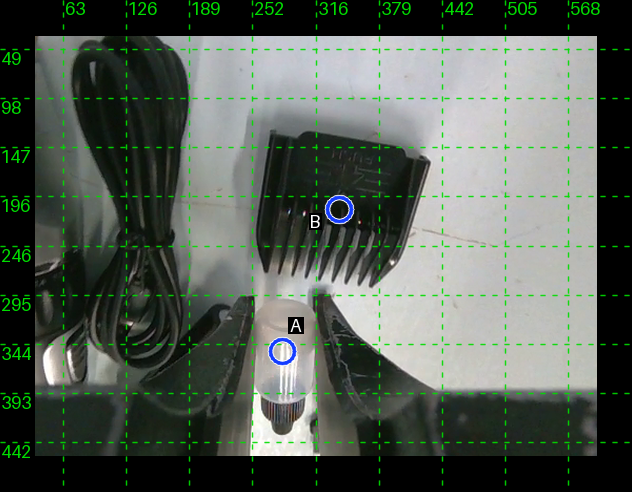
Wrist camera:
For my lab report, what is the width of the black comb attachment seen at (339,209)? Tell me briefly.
It measures about 48 mm.

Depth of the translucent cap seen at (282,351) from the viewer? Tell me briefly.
Somewhere near 137 mm.

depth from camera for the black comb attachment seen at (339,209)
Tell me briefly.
Roughly 139 mm from the viewpoint.

